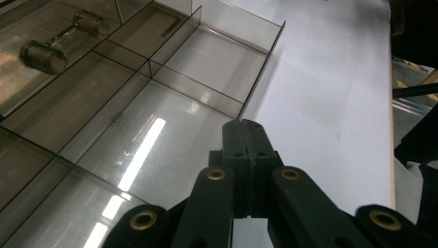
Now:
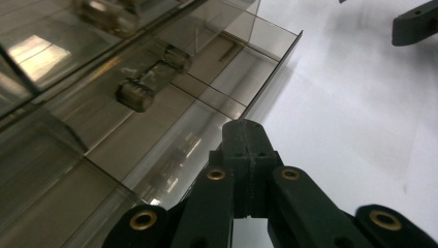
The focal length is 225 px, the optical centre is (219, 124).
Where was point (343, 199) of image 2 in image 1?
[281, 151]
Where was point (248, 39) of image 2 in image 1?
[191, 14]
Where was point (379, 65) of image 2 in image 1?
[320, 30]
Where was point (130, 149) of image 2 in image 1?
[69, 124]
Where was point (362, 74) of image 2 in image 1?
[303, 39]
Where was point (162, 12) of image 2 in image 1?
out of view
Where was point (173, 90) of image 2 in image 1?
[113, 66]
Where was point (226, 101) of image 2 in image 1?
[168, 73]
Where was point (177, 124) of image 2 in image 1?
[117, 98]
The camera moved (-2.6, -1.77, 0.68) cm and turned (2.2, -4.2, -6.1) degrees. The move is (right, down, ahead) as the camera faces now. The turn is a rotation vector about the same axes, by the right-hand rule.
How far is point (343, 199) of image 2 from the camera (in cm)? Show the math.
In image 1: (281, 151)
Lens distortion: small
Without the rotation = (281, 151) rotated by (-2.2, 4.2, 6.1) degrees = (296, 168)
Parallax in x = 296 − 343 = -47 px
Pixels from centre = 296 − 219 = 77 px
Depth = (focal length × move right − pixels from centre × move ahead) / parallax = (225 × (-2.6) − 77 × 0.68) / (-47) = (-585 − 52.36) / (-47) = -637.36 / (-47) = 13.6 cm
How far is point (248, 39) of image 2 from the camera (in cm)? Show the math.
In image 1: (191, 14)
Lens distortion: small
Without the rotation = (191, 14) rotated by (-2.2, 4.2, 6.1) degrees = (219, 24)
Parallax in x = 219 − 248 = -29 px
Pixels from centre = 219 − 219 = 0 px
Depth = (focal length × move right − pixels from centre × move ahead) / parallax = (225 × (-2.6) − 0 × 0.68) / (-29) = (-585 − 0) / (-29) = -585 / (-29) = 20.2 cm
